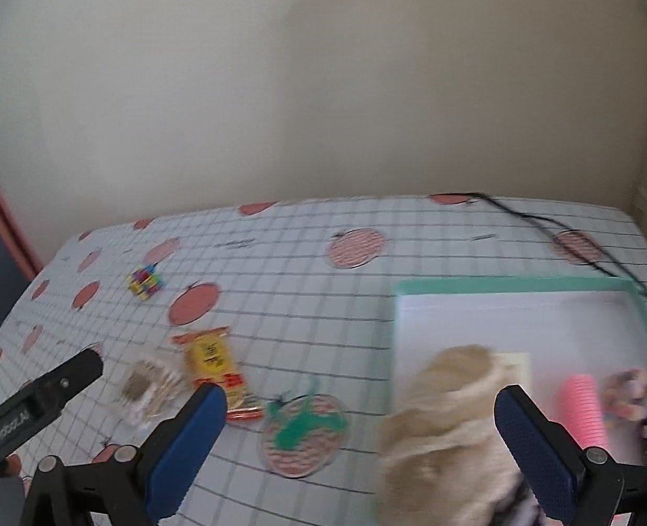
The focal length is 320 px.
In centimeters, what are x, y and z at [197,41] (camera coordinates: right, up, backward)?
(-22.3, 37.9, -42.6)

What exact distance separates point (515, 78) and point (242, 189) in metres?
0.506

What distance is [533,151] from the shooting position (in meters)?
0.396

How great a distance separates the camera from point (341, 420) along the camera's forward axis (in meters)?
0.214

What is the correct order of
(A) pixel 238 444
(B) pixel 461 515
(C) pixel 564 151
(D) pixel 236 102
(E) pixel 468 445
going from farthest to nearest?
(D) pixel 236 102 > (C) pixel 564 151 > (A) pixel 238 444 > (E) pixel 468 445 > (B) pixel 461 515

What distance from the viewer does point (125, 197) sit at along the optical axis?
70.8 cm

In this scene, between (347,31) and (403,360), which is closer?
(403,360)

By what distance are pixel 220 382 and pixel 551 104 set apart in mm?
530

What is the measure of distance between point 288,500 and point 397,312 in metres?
0.162

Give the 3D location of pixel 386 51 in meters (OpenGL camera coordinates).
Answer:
(0.078, 0.299, -0.378)

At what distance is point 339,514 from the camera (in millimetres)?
160

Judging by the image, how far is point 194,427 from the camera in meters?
0.080

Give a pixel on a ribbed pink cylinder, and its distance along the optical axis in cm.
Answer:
[581, 411], 13.9 cm

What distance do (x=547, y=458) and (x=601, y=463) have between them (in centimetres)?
1.6

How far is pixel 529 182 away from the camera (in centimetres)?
42.8

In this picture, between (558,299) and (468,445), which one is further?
(558,299)

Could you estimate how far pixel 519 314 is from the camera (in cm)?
23.6

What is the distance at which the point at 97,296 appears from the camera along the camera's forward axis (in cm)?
44.4
